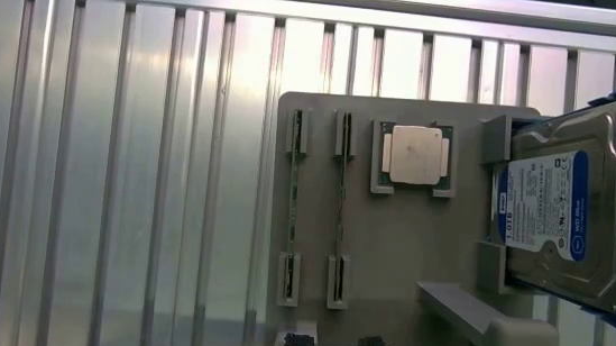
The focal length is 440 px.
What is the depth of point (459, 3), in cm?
35.4
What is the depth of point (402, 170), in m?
0.33
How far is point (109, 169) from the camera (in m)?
0.34
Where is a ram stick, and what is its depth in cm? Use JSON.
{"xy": [341, 203], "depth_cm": 33.7}
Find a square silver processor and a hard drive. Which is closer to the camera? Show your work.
Square silver processor: pixel (415, 155), depth: about 32.8 cm
Hard drive: pixel (567, 208), depth: about 24.0 cm
Depths: 24.0 < 32.8
Closer to the camera: hard drive
